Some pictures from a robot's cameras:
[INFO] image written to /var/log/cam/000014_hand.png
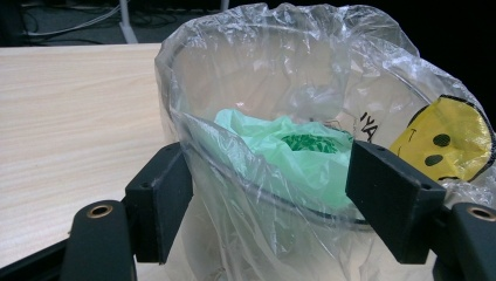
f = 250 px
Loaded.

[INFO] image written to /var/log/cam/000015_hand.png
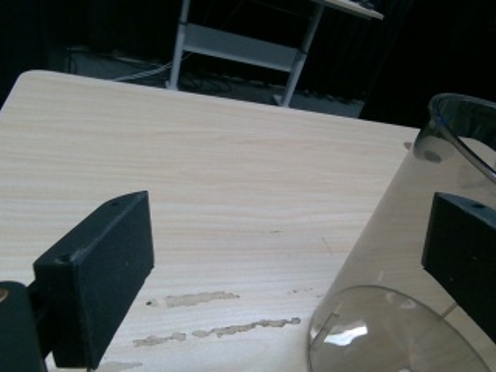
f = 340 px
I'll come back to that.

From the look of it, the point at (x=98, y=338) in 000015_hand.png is 6.8 centimetres from the camera.
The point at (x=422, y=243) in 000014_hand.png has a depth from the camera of 7.1 centimetres.
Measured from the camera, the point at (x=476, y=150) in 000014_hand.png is 11.5 centimetres away.
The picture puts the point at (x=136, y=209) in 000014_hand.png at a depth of 6.6 centimetres.
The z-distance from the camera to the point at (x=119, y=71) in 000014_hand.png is 37.9 centimetres.
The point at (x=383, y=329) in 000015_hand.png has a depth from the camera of 14.8 centimetres.
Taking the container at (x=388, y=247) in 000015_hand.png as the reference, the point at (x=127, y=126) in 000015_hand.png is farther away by 21.7 centimetres.
